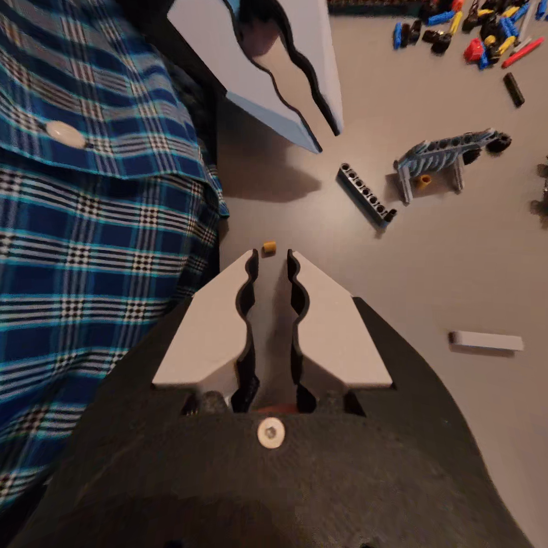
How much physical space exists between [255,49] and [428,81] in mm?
148

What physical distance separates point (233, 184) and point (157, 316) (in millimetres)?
112

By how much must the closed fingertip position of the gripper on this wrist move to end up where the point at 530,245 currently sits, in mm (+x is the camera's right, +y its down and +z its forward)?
(177, -5, 7)

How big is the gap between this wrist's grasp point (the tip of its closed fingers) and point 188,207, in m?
0.061

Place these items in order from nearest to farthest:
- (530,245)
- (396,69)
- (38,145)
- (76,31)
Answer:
(38,145) → (76,31) → (530,245) → (396,69)

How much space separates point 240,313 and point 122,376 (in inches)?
1.58

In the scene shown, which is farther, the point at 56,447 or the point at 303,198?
the point at 303,198

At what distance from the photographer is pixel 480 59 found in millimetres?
196

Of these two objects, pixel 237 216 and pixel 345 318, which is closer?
pixel 345 318

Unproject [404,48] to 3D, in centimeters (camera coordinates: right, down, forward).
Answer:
(11.7, -20.1, 20.5)

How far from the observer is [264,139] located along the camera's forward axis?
0.183 metres

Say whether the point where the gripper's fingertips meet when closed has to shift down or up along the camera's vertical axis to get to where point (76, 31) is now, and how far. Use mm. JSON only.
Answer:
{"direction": "up", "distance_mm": 92}

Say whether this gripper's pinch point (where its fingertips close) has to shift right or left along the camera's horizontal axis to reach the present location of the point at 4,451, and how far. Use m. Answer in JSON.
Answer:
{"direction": "left", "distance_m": 0.096}

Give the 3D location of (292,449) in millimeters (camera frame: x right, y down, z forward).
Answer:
(4, 36, 47)

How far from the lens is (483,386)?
138 millimetres

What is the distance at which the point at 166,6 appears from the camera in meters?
0.113

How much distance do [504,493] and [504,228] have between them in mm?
161

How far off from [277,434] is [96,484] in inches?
1.38

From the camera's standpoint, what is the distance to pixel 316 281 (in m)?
0.103

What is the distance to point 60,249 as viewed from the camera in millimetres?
82

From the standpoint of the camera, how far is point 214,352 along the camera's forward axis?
71mm

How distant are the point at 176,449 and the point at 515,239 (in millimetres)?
228

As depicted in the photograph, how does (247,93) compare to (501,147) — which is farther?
(501,147)

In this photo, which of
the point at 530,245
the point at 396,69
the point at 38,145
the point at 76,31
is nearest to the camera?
the point at 38,145

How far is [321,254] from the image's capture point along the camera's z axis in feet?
0.524

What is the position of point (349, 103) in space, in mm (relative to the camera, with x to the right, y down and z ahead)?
(63, -142, 191)

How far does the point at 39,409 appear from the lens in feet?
0.285
